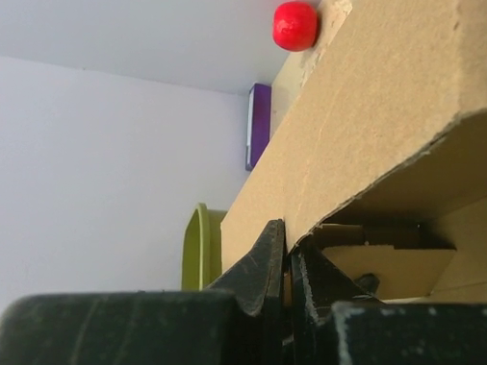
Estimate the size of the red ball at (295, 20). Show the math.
True size ~ 7.4 cm
Endpoints: (293, 51), (297, 1)
Size in pixels = sqrt((297 - 293)**2 + (51 - 1)**2) = 50 px
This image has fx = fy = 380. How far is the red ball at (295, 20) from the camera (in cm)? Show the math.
Distance from the camera = focal length * true size / size in pixels = 380 * 7.4 / 50 = 56.2 cm
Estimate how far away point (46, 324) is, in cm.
3.2
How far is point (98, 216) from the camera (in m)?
0.72
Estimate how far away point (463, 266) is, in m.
0.27
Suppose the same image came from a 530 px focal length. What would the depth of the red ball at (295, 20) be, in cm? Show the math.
Distance from the camera = focal length * true size / size in pixels = 530 * 7.4 / 50 = 78.4 cm
